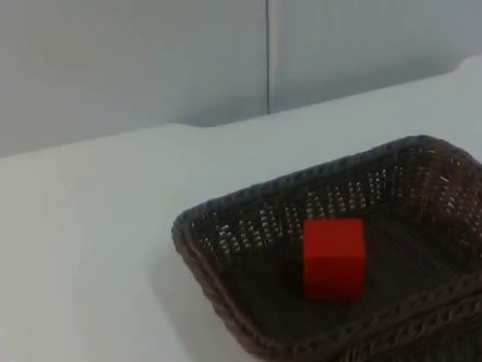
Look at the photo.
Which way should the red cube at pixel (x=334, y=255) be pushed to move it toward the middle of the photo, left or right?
Left
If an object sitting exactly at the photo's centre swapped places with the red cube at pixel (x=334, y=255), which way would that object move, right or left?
Right
